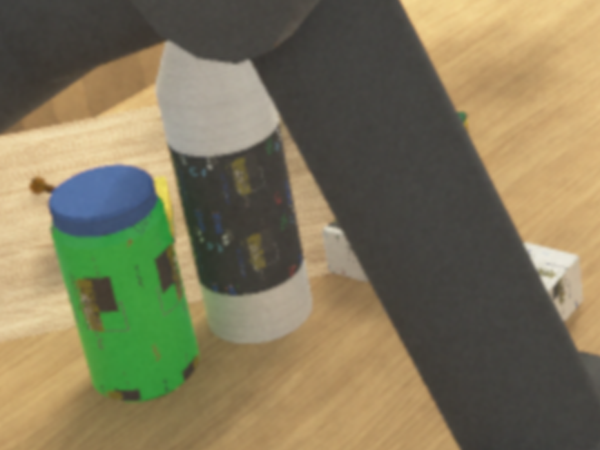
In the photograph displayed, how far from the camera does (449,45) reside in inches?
53.99

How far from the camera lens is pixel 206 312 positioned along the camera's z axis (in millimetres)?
1032

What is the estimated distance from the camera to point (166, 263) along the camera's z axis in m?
0.941

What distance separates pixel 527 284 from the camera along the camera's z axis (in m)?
0.647

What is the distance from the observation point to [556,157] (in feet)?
3.821

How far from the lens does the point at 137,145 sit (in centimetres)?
129.5
